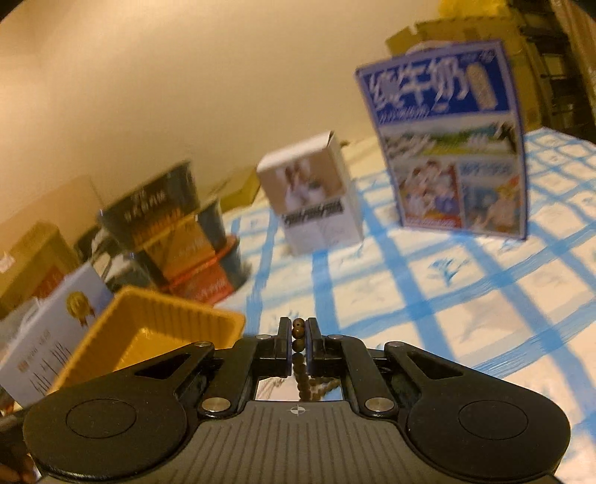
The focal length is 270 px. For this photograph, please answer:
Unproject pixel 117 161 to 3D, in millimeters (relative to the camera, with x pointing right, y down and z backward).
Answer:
(-959, -514, -1204)

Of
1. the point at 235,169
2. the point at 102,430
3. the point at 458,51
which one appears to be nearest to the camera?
the point at 102,430

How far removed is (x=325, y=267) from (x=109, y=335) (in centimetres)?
37.0

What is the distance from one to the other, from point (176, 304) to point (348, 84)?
3.765 ft

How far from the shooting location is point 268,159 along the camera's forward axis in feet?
1.578

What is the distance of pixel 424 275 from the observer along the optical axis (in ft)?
1.178

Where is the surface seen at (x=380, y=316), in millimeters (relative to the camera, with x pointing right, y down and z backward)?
(104, 74, -333)

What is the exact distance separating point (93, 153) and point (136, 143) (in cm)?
31.2

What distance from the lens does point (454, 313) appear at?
0.929ft

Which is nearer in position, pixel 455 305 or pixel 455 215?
pixel 455 305

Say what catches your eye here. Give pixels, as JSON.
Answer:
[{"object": "brown bead necklace", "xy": [298, 344]}]

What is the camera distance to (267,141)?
120.0 cm

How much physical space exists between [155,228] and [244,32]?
1.063m

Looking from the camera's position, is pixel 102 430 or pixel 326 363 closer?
pixel 102 430

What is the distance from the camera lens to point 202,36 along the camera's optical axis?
2.992 feet

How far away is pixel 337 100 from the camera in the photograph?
109.4cm

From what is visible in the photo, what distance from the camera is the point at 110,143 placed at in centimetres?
114.8

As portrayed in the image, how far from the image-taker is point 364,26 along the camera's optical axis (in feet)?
2.911
